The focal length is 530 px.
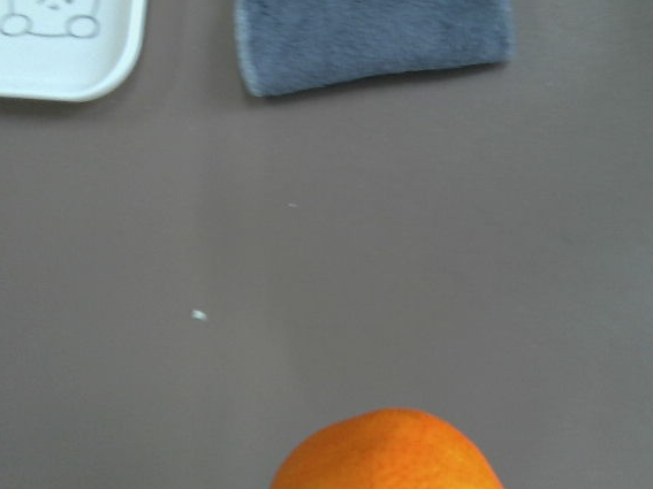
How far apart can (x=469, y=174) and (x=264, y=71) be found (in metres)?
0.108

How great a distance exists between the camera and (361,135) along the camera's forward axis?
253 mm

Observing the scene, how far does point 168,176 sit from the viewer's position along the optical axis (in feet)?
0.892

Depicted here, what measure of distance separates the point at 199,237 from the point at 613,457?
0.694ft

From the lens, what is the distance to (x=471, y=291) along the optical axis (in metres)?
0.239

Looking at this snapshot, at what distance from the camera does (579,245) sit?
9.06 inches

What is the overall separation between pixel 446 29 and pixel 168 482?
0.252 metres

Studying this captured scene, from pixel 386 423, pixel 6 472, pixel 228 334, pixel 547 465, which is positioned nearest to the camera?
pixel 386 423

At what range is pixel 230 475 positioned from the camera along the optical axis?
25.8 cm

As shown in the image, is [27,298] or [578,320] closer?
[578,320]

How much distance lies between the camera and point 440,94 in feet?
0.805

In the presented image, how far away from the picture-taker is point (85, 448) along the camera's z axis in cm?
27.4

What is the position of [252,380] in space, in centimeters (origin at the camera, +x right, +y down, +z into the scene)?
(-3.5, 6.5, 25.8)

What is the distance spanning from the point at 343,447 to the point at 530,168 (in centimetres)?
15.9

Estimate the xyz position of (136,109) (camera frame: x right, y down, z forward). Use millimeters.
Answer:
(-98, -70, 277)

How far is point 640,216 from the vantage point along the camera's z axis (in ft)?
0.740

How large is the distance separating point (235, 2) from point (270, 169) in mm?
88

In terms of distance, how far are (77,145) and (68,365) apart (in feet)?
0.377

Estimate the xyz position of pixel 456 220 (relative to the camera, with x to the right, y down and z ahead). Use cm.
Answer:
(5.9, -1.1, 24.2)

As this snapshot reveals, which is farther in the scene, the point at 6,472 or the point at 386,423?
the point at 6,472

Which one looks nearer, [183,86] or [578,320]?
[578,320]

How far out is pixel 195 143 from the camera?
0.270 meters

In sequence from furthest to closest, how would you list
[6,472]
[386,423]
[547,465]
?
[6,472] → [547,465] → [386,423]
